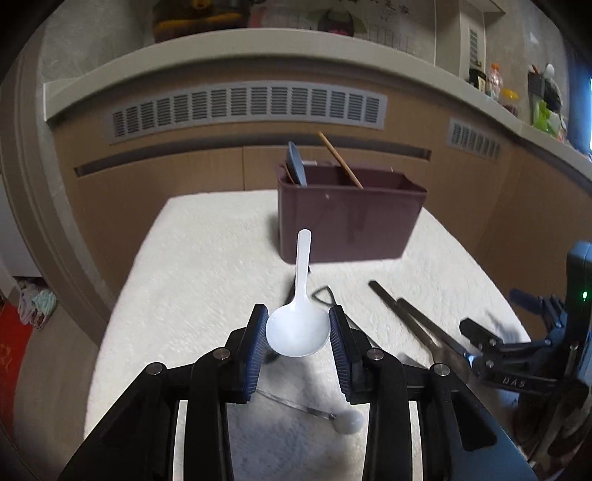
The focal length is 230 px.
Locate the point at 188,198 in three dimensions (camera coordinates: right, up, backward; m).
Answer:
(-0.220, 0.105, -0.418)

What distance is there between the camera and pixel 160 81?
11.11 inches

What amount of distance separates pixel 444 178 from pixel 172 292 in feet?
2.147

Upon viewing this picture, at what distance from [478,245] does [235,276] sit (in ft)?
3.005

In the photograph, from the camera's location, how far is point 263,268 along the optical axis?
0.276 metres

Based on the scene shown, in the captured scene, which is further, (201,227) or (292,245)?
(201,227)

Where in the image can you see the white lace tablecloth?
(207, 259)

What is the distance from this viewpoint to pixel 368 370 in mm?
70

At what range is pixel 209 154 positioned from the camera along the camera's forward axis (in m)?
0.400

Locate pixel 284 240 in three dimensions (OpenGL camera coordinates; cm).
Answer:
(-1.5, 1.1, -26.8)

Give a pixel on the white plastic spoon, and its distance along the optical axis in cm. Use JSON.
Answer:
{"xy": [298, 326], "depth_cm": 13.1}

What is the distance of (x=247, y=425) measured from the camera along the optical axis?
135 millimetres

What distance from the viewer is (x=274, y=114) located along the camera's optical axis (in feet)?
1.220

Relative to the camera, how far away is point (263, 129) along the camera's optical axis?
0.387 metres

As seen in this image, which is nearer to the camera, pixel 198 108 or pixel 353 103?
pixel 198 108

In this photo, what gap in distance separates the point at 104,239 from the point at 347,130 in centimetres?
66.4

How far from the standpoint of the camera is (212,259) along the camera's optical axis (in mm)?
282

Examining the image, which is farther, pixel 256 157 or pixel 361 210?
pixel 256 157

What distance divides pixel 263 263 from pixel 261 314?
0.177 metres
